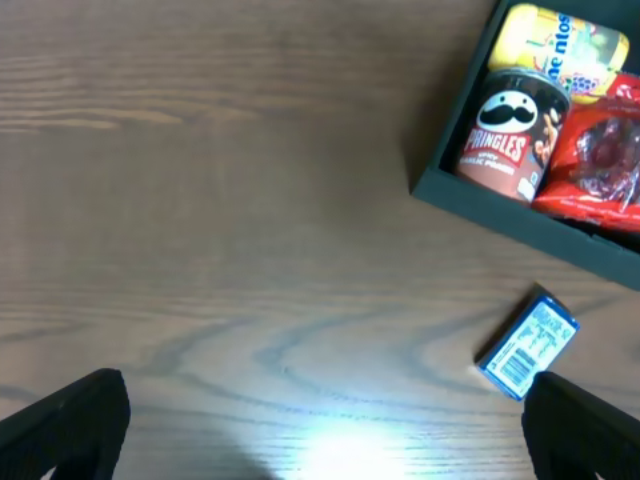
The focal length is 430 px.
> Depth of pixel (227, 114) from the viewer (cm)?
~39.9 centimeters
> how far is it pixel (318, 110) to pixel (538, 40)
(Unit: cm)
~18.4 centimeters
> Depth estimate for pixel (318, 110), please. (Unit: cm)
~39.4 centimeters
